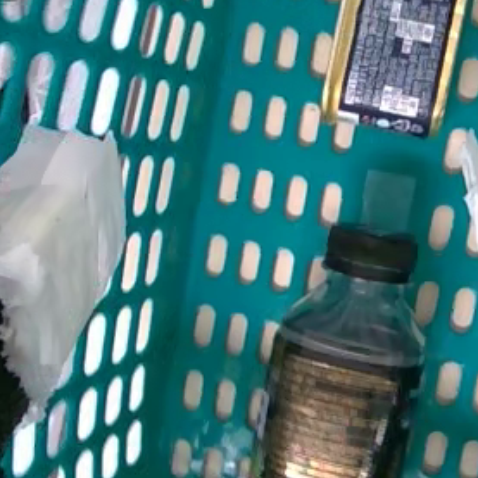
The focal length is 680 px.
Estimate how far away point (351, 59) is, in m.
0.282
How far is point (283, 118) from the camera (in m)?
0.334
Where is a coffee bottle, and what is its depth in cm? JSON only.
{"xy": [333, 420], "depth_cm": 26.1}
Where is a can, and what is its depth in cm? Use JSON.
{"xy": [402, 16], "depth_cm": 27.9}
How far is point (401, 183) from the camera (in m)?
0.324
